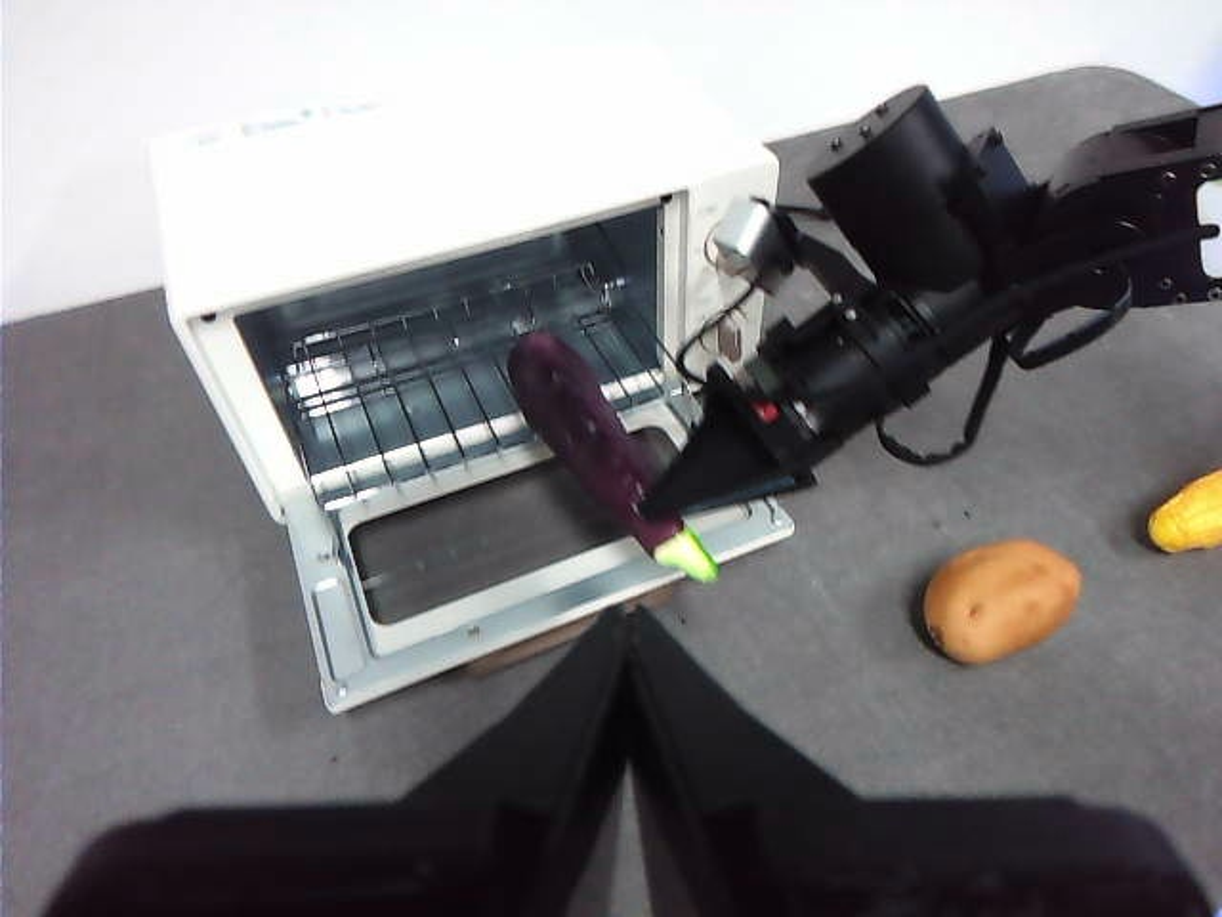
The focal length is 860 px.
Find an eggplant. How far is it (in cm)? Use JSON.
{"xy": [583, 436], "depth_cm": 50.6}
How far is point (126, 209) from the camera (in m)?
0.76
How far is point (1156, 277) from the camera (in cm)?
36.2
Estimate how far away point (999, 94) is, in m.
1.02
